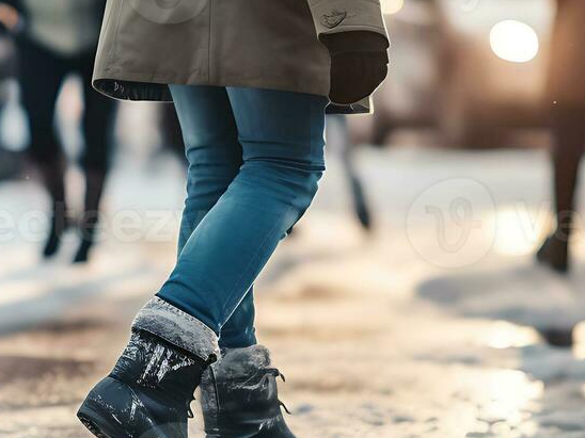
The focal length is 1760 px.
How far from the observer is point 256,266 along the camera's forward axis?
3.50 metres

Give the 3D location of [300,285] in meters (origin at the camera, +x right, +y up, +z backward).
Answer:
(0.03, -0.29, -7.76)

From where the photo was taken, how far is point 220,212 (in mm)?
3461

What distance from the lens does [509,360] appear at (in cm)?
562

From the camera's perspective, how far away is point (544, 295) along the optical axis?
24.0ft

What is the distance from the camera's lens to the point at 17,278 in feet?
26.0

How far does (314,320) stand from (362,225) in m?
3.46

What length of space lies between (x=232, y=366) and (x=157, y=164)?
11.0 metres

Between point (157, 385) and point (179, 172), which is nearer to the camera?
point (157, 385)

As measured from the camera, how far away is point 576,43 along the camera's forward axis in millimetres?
7430

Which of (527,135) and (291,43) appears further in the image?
(527,135)

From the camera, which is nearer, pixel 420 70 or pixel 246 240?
pixel 246 240

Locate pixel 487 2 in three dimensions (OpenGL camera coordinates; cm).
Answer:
(149, 166, -1356)

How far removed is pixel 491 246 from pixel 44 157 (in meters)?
2.40

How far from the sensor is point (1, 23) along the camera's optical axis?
9.84 metres

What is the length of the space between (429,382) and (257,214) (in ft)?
6.15

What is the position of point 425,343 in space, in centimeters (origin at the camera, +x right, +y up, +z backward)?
(45, -43, -602)

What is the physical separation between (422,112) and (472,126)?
0.76m

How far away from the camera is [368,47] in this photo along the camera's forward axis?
3.27 meters

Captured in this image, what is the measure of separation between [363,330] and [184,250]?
113 inches

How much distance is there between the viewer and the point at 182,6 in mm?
3501
